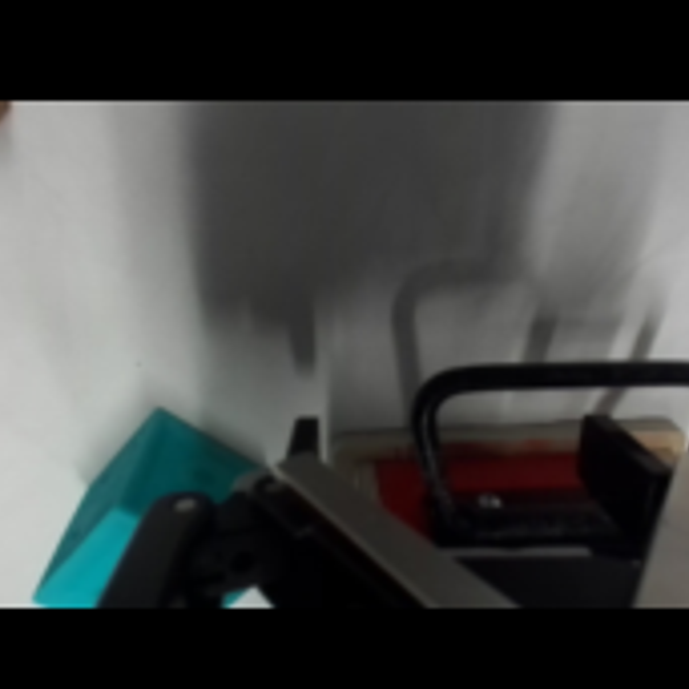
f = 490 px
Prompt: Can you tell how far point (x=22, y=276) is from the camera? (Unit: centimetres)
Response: 16.8cm.

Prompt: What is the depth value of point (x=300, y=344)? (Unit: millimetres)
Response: 187mm.

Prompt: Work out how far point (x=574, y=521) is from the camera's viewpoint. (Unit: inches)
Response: 6.6in.

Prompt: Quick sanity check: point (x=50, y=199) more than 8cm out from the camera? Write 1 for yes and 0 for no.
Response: 1

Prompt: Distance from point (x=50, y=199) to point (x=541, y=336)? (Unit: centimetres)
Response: 18.0cm.

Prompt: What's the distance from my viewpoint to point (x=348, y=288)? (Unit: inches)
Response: 7.0in.

